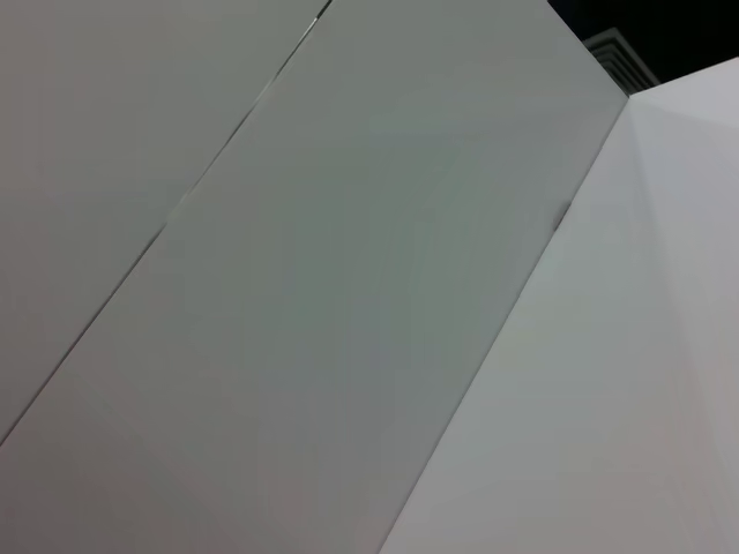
**Quick one: depth of the spot at pixel column 716, row 147?**
76.7 cm

**Depth to the spot at pixel column 126, row 431, please.**
66.7 cm

**Kindly provide the distance between the spot at pixel column 109, row 141 and the spot at pixel column 326, row 82.**
23.2 cm

**distance from camera to the spot at pixel column 326, row 82?**
74.8 cm

**the depth at the spot at pixel column 510, row 420?**
76.0 cm

**does the camera sit more than 40 cm from the spot at pixel column 166, row 17**
yep

